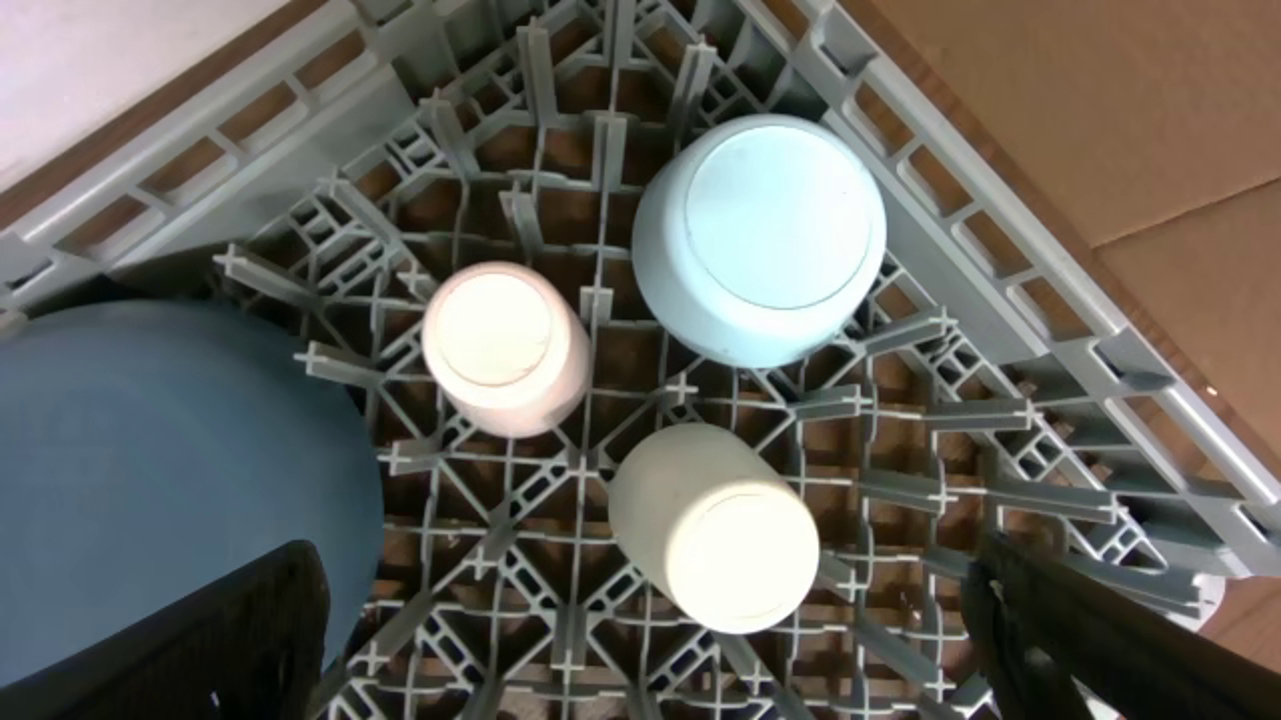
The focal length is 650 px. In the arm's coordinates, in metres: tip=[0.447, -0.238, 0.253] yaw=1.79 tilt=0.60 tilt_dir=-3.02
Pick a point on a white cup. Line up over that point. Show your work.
White cup: pixel (709, 519)
Where the gripper would land: (606, 506)
Offset right in the picture ≈ 0.035 m
Offset up in the picture ≈ 0.000 m
Picture right, in the arm's axes = (cos(yaw), sin(yaw)) = (cos(1.79), sin(1.79)) = (-0.217, 0.976)
Picture up, in the arm's axes = (-sin(yaw), cos(yaw)) = (-0.976, -0.217)
Move = offset right · picture right + offset up · picture up = 0.035 · (-0.217, 0.976) + 0.000 · (-0.976, -0.217) = (-0.008, 0.034) m
Target = tip + move = (0.447, -0.238) + (-0.008, 0.034) = (0.439, -0.204) m
Length of the move = √((-0.008)² + 0.034²) = 0.035 m
Lined up already (within 0.02 m)? 0.035 ≥ 0.02, so no
